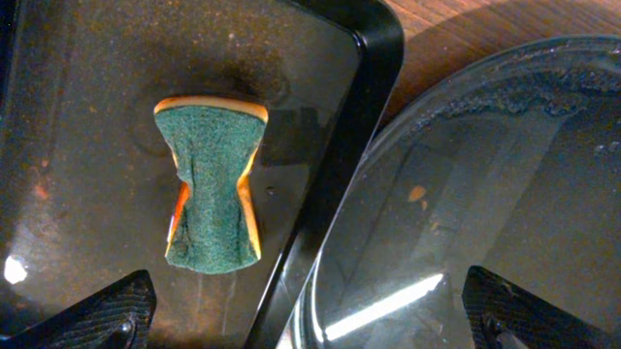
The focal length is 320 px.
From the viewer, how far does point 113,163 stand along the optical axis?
18.0 centimetres

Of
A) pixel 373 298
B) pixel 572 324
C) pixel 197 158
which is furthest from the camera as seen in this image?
pixel 373 298

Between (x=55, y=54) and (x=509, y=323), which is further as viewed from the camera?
(x=55, y=54)

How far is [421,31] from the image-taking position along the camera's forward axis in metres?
0.189

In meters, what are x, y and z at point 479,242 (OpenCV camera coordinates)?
(0.131, 0.053, 0.244)

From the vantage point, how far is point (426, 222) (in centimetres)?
22.9

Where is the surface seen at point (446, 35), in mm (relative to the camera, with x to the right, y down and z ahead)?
(83, -86, 192)

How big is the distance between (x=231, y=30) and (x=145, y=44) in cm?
4.6

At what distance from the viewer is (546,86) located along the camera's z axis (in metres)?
0.210

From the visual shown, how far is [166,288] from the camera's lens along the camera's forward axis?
210 millimetres

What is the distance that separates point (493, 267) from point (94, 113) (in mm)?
300

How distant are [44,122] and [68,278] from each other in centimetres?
9.8

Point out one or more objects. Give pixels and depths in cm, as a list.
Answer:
- stained rectangular tray [87, 174]: 18.0 cm
- sponge [211, 194]: 16.1 cm

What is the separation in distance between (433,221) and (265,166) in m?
0.129

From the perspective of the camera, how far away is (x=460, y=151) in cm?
21.5

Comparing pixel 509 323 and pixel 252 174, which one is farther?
pixel 252 174

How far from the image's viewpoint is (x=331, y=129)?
7.73 inches

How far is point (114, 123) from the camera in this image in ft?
0.571
